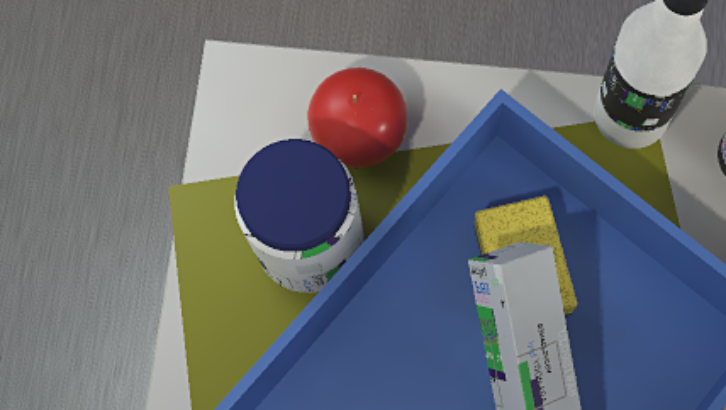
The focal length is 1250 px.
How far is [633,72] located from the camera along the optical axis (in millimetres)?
835

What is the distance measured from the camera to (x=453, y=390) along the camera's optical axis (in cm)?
91.6

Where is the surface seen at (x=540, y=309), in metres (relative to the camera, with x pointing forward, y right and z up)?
(0.826, 0.117, -0.069)

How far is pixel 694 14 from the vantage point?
0.76m

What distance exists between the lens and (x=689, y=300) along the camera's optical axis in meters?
0.93

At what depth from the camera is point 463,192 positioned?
3.141 ft

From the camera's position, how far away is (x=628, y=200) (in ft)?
2.87

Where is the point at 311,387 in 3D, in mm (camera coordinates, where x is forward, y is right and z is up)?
(922, -37, -132)

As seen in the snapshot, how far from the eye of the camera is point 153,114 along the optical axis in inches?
72.67

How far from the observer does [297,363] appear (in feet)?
3.04

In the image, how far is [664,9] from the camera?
0.77 meters
